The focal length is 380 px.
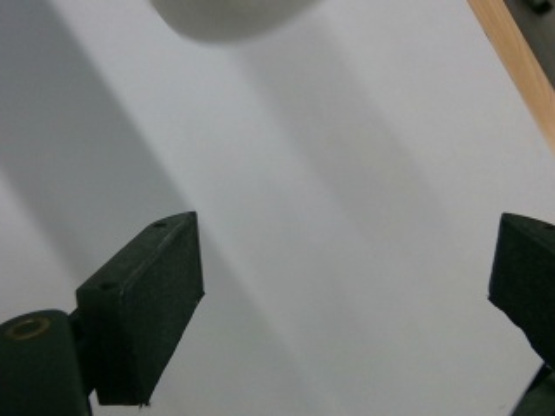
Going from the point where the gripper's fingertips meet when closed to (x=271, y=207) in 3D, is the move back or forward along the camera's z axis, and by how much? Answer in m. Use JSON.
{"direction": "forward", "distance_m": 0.115}

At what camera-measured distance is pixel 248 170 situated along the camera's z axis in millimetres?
226

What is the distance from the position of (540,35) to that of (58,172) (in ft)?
5.37

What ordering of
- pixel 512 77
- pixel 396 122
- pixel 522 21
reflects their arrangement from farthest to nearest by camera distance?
pixel 522 21, pixel 512 77, pixel 396 122

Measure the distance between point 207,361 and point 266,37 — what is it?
0.659 ft

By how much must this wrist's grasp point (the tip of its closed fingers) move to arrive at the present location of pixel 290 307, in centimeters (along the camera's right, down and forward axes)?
(-1.2, 5.1, 10.6)

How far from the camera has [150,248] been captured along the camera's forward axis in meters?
0.08

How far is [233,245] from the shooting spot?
0.21 meters

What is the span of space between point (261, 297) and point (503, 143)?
0.820ft

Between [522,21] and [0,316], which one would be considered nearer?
[0,316]

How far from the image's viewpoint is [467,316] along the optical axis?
10.15 inches

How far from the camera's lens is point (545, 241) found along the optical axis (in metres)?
0.07

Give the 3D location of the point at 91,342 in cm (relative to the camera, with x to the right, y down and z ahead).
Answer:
(-3.2, 2.3, 6.8)

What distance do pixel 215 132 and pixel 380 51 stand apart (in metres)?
0.15

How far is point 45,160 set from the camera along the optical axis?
7.55 inches

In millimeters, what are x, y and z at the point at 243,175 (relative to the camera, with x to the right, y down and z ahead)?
(-19, -19, 225)

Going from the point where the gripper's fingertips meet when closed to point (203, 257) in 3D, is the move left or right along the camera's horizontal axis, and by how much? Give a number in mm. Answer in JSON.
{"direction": "left", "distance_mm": 59}

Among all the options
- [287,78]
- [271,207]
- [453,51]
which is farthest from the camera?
[453,51]

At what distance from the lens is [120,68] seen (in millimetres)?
214

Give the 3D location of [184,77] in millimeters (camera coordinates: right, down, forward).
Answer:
(-53, -77, 226)

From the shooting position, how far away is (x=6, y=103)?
0.19 metres

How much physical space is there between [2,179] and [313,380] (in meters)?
0.18

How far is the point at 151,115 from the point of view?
215 mm

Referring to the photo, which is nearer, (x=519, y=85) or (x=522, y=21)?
(x=519, y=85)

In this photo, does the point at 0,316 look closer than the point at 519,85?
Yes

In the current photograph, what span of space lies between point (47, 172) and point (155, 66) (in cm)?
8.1

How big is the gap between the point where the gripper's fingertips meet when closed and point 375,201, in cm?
14.9
